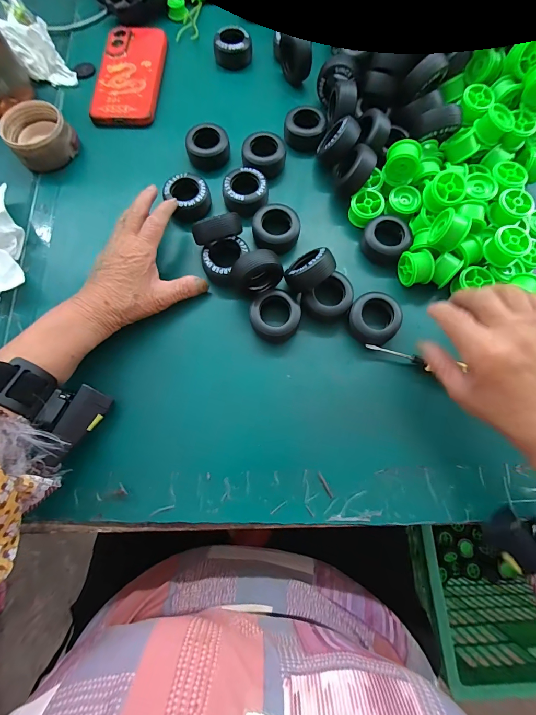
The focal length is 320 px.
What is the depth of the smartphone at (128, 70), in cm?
41.5
